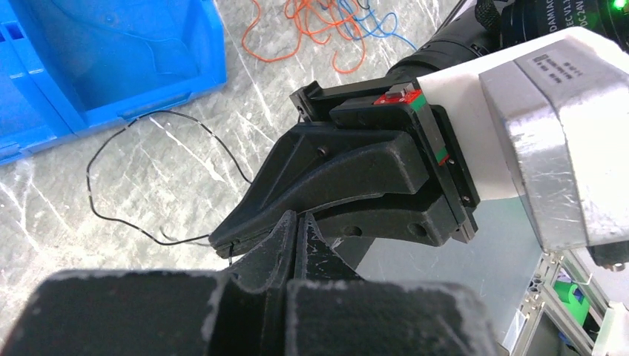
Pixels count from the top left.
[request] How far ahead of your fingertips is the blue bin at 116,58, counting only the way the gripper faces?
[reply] 0.239 metres along the approach axis.
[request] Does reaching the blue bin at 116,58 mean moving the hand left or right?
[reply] That's left.
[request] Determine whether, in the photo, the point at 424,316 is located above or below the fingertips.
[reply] In the photo, the point at 424,316 is below the fingertips.
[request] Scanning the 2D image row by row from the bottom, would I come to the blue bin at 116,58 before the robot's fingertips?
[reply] No.
